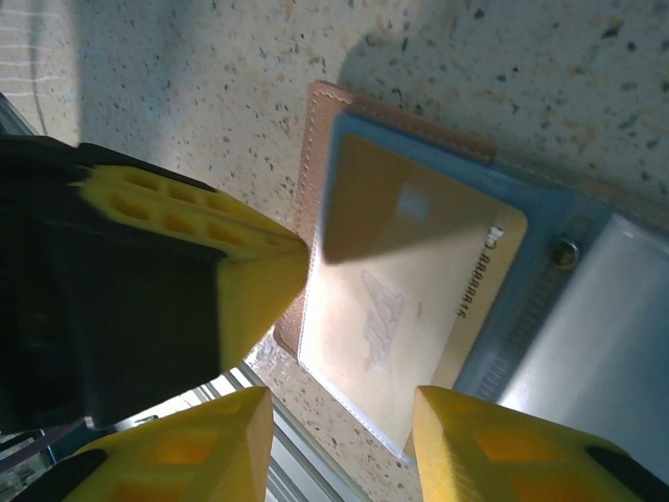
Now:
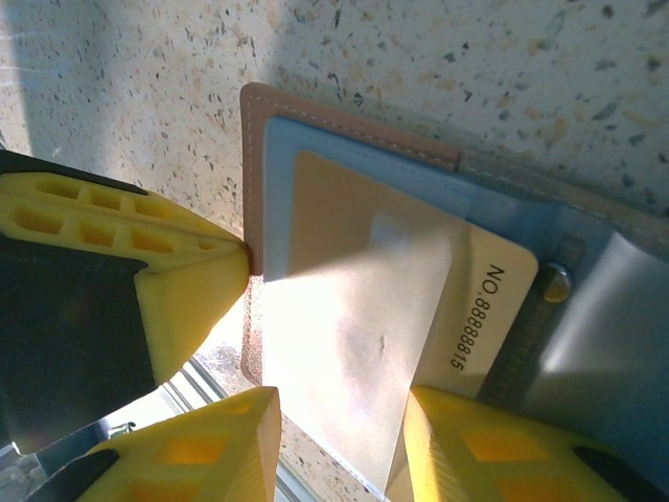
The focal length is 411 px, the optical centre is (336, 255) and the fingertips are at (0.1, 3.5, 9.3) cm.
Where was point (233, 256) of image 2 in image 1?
[298, 253]
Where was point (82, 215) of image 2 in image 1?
[165, 206]
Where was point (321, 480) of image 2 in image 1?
[353, 459]
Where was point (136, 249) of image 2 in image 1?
[214, 239]
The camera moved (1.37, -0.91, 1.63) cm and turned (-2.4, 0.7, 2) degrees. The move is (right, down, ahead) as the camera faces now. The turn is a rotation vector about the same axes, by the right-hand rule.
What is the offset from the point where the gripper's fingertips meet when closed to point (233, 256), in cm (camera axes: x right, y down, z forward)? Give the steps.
Same point in image 1: (298, 253)
Lens distortion: small
Corrected for the turn = (298, 253) rotated by (2.4, -0.7, -2) degrees = (293, 237)
Parallax in x = 293 - 233 = 60 px
Pixels from centre = 293 - 336 = -43 px
Depth = (focal length * move right - pixels from centre * move ahead) / parallax = (411 * 1.37 - (-43) * 1.63) / 60 = (563.07 - (-70.09)) / 60 = 633.16 / 60 = 10.6 cm
Right of the camera = (x - centre x) * depth / focal length = (233 - 336) * 10.6 / 411 = -2.7 cm
Down from the camera = (y - centre y) * depth / focal length = (256 - 255) * 10.6 / 411 = 0.0 cm
Offset = (right, down, depth) - fingertips = (-2.7, 0.0, 10.6) - (0.1, 3.5, 9.3) = (-2.8, -3.5, 1.3) cm
Between the fingers? no
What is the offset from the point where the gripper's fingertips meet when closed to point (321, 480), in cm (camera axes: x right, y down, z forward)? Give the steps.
Same point in image 1: (353, 459)
Lens distortion: small
Corrected for the turn = (353, 459) rotated by (2.4, -0.7, -2) degrees = (354, 437)
Parallax in y = 437 - 480 = -43 px
Pixels from centre = 437 - 255 = 182 px
Depth = (focal length * move down - pixels from centre * move ahead) / parallax = (411 * (-0.91) - 182 * 1.63) / (-43) = (-374.01 - 296.66) / (-43) = -670.67 / (-43) = 15.6 cm
Right of the camera = (x - centre x) * depth / focal length = (321 - 336) * 15.6 / 411 = -0.6 cm
Down from the camera = (y - centre y) * depth / focal length = (480 - 255) * 15.6 / 411 = 8.5 cm
Offset = (right, down, depth) - fingertips = (-0.6, 8.5, 15.6) - (0.1, 3.5, 9.3) = (-0.7, 5.0, 6.3) cm
Between the fingers? no
